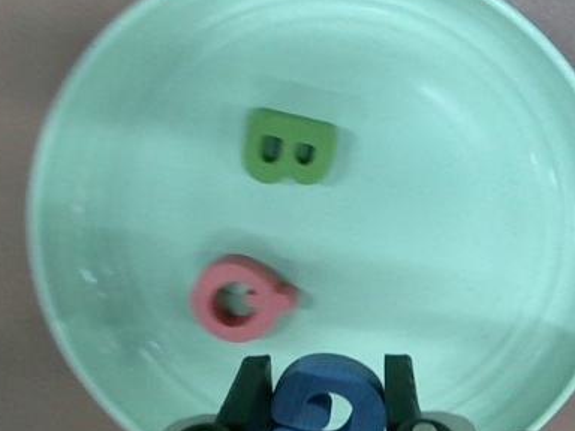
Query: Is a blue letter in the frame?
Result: Yes.
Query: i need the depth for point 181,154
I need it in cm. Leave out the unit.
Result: 21.2
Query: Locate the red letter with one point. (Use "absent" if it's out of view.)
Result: 240,297
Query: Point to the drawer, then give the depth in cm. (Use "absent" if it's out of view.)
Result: absent
